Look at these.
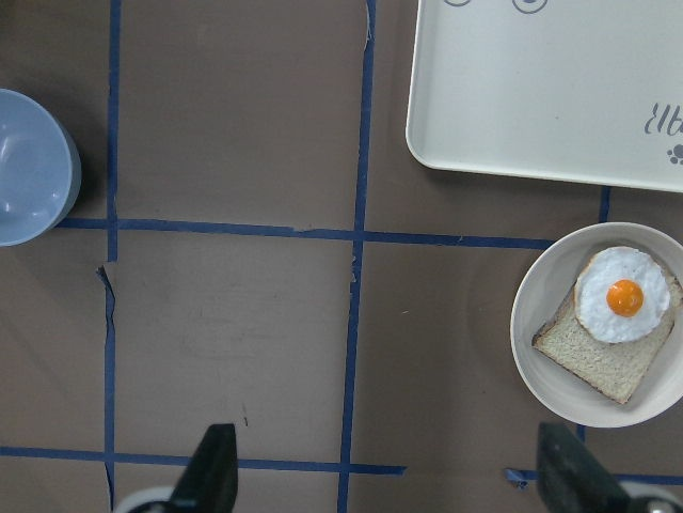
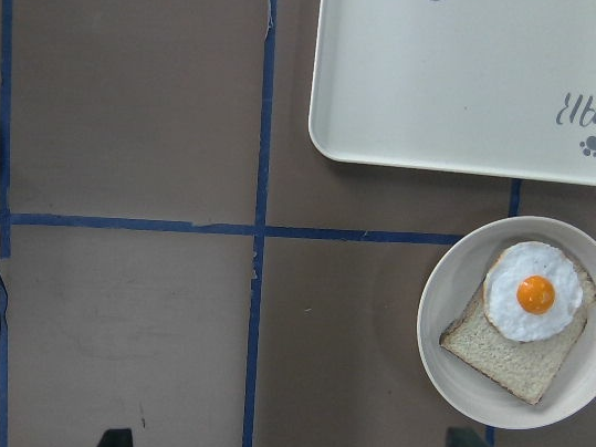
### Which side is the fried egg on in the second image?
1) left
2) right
2

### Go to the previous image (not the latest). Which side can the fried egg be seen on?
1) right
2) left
1

